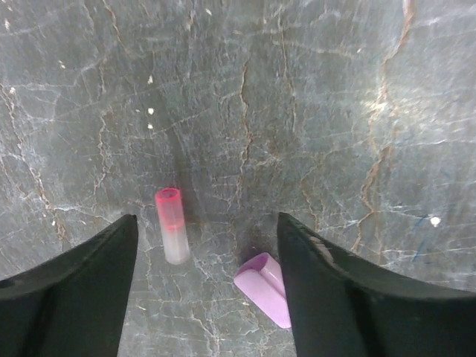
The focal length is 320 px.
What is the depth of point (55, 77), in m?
0.147
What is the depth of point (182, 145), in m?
0.148
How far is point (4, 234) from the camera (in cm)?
21.0
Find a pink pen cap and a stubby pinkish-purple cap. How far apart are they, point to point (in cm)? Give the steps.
Pink pen cap: pixel (167, 196), depth ~ 15.6 cm
Stubby pinkish-purple cap: pixel (259, 274), depth ~ 15.3 cm
Gap across the image ~ 5.8 cm
Depth gap = 15.6 - 15.3 = 0.3 cm
Distance = sqrt(gap across the image**2 + depth gap**2) = sqrt(5.8**2 + 0.3**2) = 5.8 cm
